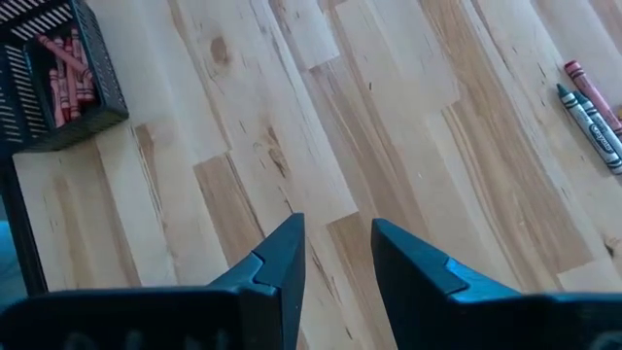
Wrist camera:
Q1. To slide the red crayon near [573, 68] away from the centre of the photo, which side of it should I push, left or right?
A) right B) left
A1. B

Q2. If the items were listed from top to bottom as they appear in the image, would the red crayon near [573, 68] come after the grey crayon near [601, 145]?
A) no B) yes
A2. A

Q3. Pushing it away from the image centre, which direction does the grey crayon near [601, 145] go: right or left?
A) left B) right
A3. B

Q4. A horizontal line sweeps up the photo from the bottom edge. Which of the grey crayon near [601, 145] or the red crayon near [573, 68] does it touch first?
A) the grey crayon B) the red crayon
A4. A

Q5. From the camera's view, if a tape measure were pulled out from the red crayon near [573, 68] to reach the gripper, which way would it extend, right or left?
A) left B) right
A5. A

